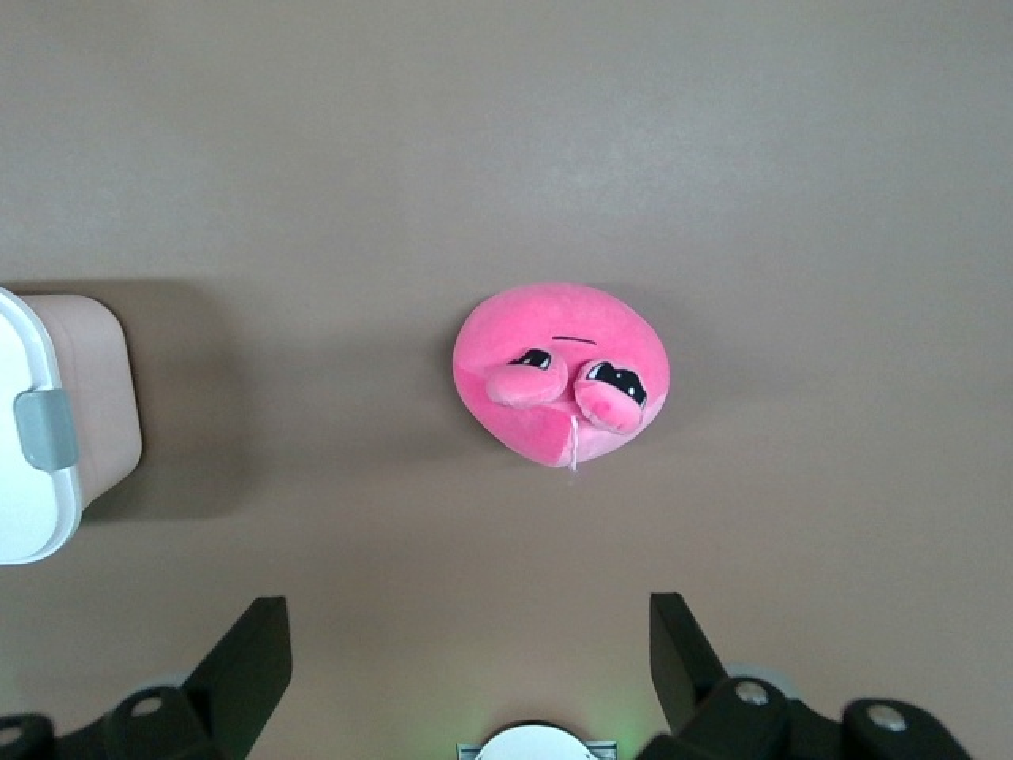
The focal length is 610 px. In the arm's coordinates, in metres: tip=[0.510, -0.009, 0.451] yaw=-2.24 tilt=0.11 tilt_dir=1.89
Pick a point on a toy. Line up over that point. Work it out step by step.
Toy: at (561, 368)
Going straight down, the gripper lands at: (515, 387)
Offset right in the picture ≈ 0.032 m
Offset up in the picture ≈ 0.009 m
Picture right, in the arm's axes = (cos(yaw), sin(yaw)) = (cos(-2.24), sin(-2.24)) = (-0.620, -0.784)
Picture up, in the arm's axes = (-sin(yaw), cos(yaw)) = (0.784, -0.620)
Move = offset right * picture right + offset up * picture up = 0.032 * (-0.620, -0.784) + 0.009 * (0.784, -0.620) = (-0.013, -0.031) m
Goal = tip + move = (0.510, -0.009) + (-0.013, -0.031) = (0.497, -0.040) m
Distance to move = sqrt((-0.013)^2 + (-0.031)^2) = 0.034 m
Lined up already (within 0.02 m)? 0.034 >= 0.02, so no
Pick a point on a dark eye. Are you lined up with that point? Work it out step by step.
Dark eye: at (624, 379)
Going straight down, the gripper lands at: (515, 387)
Offset right in the picture ≈ 0.078 m
Offset up in the picture ≈ -0.001 m
Picture right, in the arm's axes = (cos(yaw), sin(yaw)) = (cos(-2.24), sin(-2.24)) = (-0.620, -0.784)
Picture up, in the arm's axes = (-sin(yaw), cos(yaw)) = (0.784, -0.620)
Move = offset right * picture right + offset up * picture up = 0.078 * (-0.620, -0.784) + (-0.001) * (0.784, -0.620) = (-0.049, -0.061) m
Goal = tip + move = (0.510, -0.009) + (-0.049, -0.061) = (0.461, -0.070) m
Distance to move = sqrt((-0.049)^2 + (-0.061)^2) = 0.078 m
Lined up (within 0.02 m)? 0.078 >= 0.02, so no
